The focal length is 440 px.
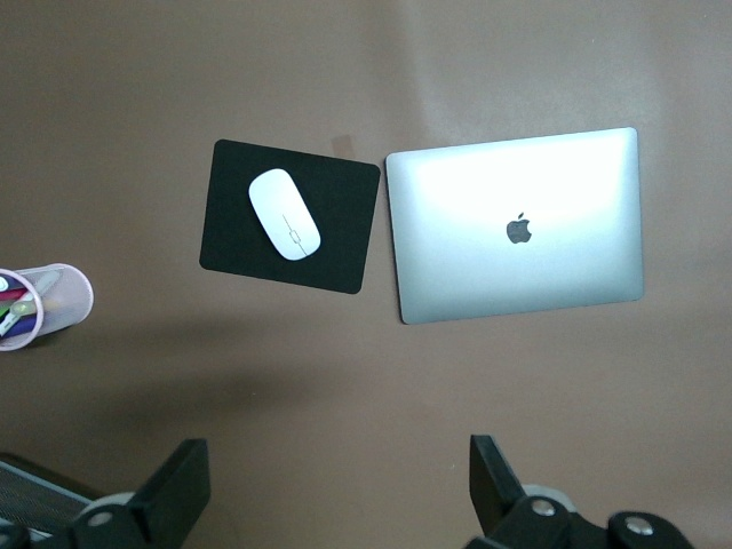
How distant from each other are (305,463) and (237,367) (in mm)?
156

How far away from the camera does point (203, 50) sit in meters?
0.526

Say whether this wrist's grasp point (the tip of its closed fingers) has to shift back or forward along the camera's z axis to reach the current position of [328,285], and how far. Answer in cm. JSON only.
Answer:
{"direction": "forward", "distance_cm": 39.0}

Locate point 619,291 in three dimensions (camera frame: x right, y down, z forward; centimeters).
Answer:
(30.9, 1.4, 54.5)

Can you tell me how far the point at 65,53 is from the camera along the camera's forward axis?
530 mm

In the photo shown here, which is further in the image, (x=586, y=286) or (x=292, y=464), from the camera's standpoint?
(x=292, y=464)

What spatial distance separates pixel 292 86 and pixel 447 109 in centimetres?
18.8

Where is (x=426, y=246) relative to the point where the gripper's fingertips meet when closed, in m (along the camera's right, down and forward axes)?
(0.079, -0.102, 0.377)

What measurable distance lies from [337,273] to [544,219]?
261mm

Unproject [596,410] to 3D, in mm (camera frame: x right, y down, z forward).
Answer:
(292, 168, 567)

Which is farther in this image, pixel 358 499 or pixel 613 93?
pixel 358 499

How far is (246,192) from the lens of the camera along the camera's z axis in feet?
1.780

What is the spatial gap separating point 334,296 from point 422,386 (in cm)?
16.1

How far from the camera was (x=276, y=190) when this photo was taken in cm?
52.5

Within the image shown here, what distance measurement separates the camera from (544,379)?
22.20 inches

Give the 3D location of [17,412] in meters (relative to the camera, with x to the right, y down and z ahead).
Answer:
(-0.466, 0.176, 0.583)

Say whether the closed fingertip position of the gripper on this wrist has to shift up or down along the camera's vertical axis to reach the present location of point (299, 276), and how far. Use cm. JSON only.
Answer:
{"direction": "up", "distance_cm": 6.6}

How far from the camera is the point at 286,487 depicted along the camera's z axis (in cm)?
58.7

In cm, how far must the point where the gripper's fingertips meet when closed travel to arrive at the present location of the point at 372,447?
44.3

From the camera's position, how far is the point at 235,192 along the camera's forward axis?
21.38 inches

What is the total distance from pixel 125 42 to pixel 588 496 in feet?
2.683

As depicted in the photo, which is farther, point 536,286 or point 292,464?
point 292,464

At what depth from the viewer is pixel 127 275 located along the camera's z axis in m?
0.559

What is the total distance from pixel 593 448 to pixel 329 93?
1.838ft

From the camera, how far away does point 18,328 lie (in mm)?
485
